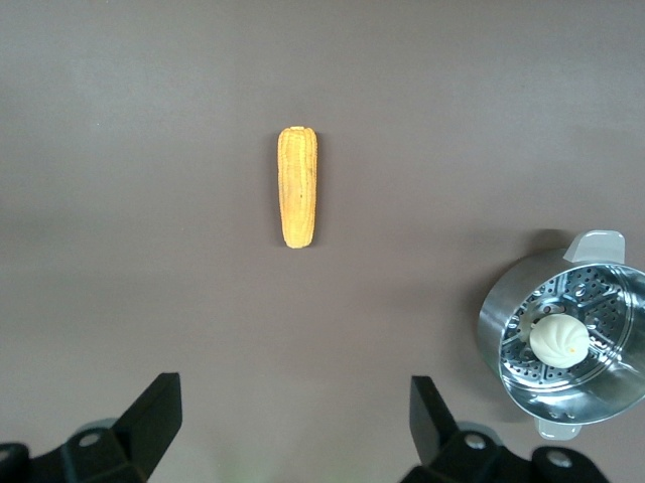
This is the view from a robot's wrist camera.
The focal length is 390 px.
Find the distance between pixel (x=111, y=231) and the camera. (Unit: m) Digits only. 0.549
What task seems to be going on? Sorting toy food with a steamer pot
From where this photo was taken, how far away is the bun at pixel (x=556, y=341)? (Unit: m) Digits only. 0.550
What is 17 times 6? 102
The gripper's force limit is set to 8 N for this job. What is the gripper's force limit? 8 N
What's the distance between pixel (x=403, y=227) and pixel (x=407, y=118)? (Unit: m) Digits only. 0.149
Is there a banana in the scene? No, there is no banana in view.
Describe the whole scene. A yellow corn cob lies on a plain grey surface. To the right is a shiny metal pot with pale handles and a perforated bottom, holding a white swirled item that looks like a bun. Two dark gripper fingers show at the bottom edge.
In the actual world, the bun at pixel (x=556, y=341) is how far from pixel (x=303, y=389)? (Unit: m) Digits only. 0.380
